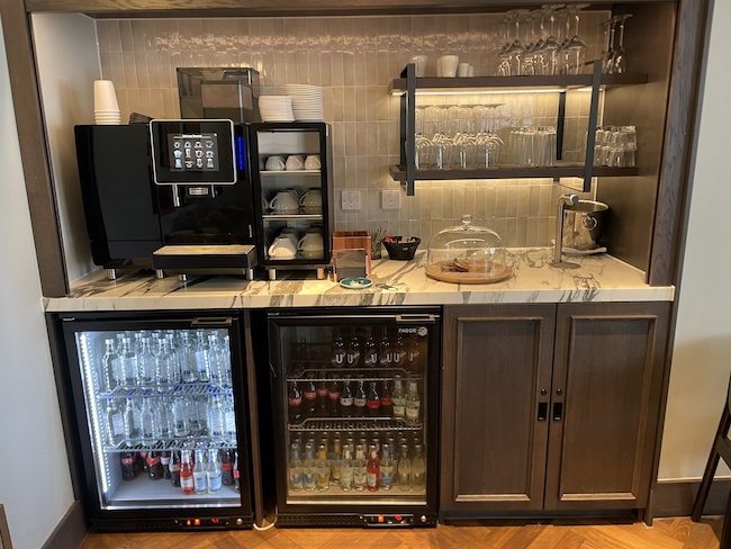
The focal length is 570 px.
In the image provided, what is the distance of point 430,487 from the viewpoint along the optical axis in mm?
2312

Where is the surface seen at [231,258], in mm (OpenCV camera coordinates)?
(-514, -62, 2172)

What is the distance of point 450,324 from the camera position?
2.13 metres

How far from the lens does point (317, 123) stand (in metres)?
2.17

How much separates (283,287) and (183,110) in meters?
0.88

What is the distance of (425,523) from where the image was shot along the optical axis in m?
2.35

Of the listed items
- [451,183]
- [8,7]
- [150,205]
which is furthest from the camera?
[451,183]

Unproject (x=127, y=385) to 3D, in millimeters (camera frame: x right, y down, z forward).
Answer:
(-971, 452, 2318)

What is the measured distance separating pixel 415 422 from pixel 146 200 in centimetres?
140

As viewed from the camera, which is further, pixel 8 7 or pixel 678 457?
pixel 678 457

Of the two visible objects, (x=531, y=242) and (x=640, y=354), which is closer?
(x=640, y=354)

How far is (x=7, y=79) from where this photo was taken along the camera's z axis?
1.91 m

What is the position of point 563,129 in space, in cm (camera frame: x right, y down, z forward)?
(91, -66, 261)

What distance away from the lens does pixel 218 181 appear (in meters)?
2.17

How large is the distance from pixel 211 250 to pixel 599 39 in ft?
6.34

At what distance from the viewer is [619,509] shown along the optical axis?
2.35 meters

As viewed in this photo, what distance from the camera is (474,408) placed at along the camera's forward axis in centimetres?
222

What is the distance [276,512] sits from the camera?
2.42 m

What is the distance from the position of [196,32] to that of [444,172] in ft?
4.30

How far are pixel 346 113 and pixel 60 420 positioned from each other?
1.75 meters

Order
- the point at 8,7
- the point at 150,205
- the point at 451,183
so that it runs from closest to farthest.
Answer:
the point at 8,7 < the point at 150,205 < the point at 451,183

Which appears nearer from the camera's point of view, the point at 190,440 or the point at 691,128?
the point at 691,128

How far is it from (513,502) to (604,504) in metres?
0.37
